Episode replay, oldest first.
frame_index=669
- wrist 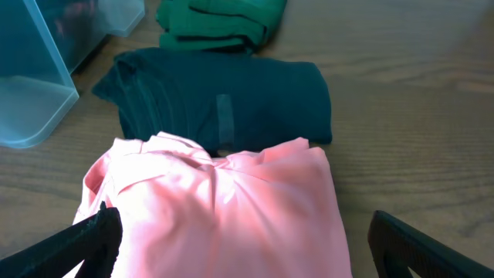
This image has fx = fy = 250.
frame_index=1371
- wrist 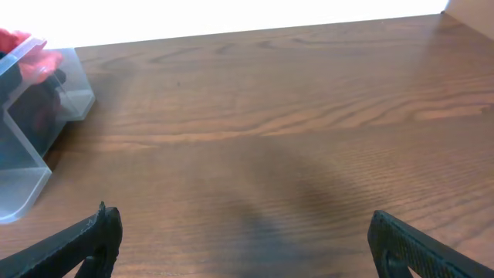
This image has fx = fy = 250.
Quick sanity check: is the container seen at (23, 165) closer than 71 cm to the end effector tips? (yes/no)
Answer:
yes
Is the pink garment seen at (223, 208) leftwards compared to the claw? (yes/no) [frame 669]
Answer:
yes
